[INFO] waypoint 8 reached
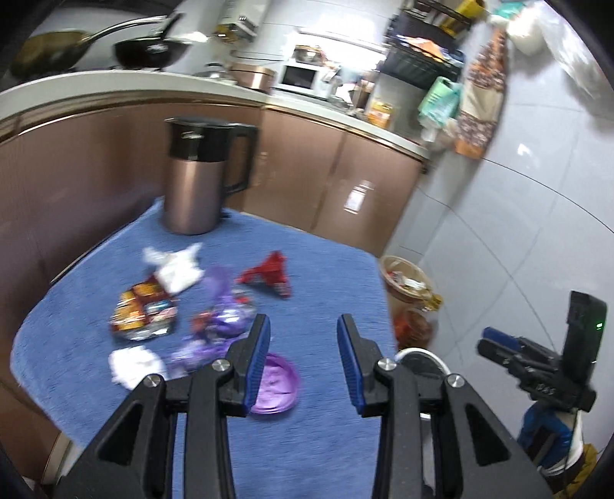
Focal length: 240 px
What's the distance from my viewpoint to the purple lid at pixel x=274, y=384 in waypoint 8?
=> 260 millimeters
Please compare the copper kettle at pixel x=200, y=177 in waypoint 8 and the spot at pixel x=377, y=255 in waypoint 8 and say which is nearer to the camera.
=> the copper kettle at pixel x=200, y=177 in waypoint 8
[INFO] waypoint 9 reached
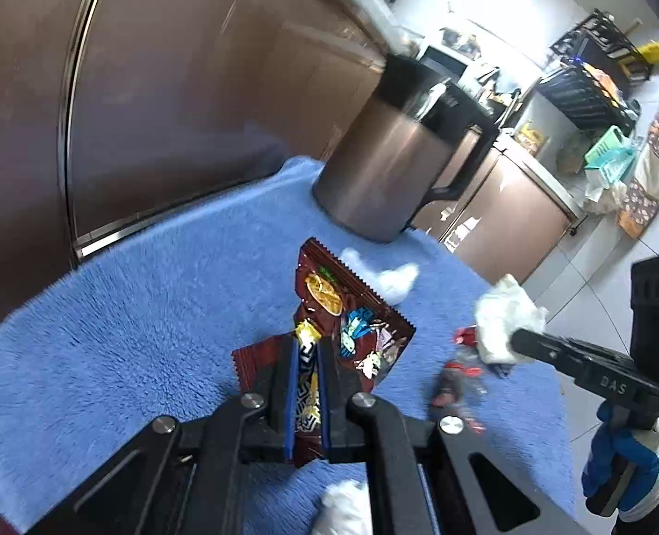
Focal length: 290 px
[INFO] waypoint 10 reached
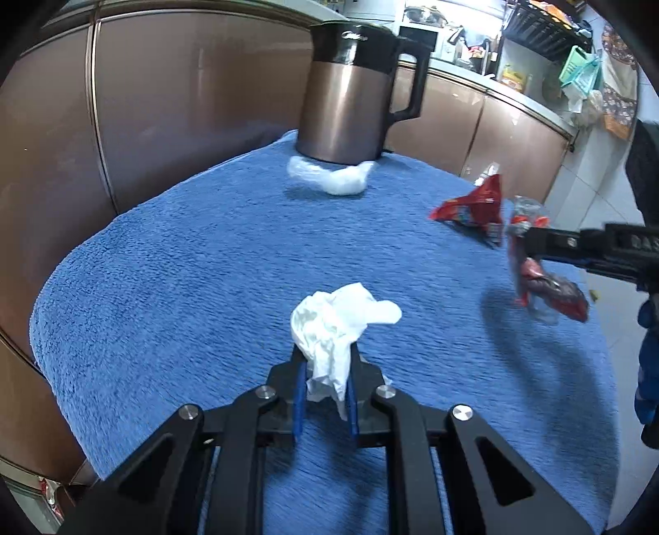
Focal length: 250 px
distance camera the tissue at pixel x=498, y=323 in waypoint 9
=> 183 millimeters
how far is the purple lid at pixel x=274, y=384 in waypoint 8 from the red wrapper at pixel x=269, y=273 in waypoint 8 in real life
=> 176 millimeters
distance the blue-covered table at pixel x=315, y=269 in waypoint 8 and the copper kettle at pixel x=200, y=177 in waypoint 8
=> 305 millimeters
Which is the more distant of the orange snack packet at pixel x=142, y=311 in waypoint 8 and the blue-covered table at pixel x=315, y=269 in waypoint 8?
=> the blue-covered table
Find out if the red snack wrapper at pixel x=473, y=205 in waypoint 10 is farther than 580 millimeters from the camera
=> no
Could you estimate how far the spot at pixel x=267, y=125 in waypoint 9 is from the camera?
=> 373 millimeters
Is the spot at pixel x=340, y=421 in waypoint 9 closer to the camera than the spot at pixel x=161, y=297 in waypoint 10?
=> yes
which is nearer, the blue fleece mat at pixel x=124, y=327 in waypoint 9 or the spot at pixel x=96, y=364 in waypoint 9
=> the spot at pixel x=96, y=364 in waypoint 9
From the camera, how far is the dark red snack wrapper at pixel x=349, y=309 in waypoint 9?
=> 130 millimeters
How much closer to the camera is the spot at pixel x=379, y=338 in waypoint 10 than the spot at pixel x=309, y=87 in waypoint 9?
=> 237 millimeters
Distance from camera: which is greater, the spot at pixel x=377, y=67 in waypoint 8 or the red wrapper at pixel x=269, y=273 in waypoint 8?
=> the spot at pixel x=377, y=67 in waypoint 8
